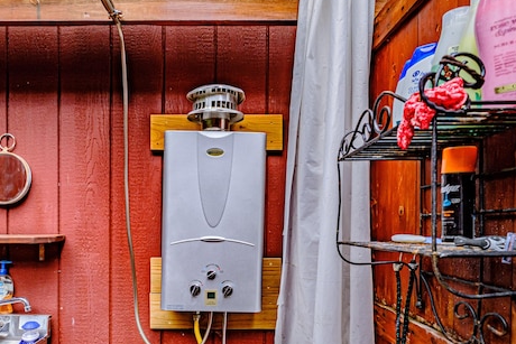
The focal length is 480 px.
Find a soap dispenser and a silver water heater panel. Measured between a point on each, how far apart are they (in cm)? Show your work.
Soap dispenser: pixel (2, 288), depth ≈ 172.1 cm
Silver water heater panel: pixel (212, 221), depth ≈ 155.4 cm
Difference across the image ≈ 78.8 cm
Depth difference = 172.1 - 155.4 = 16.7 cm
Total distance = sqrt(difference across the image^2 + depth difference^2) = sqrt(78.8^2 + 16.7^2) = 80.6 cm
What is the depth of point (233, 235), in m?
1.554
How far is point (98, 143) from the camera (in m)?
1.768
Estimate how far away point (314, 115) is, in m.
1.434
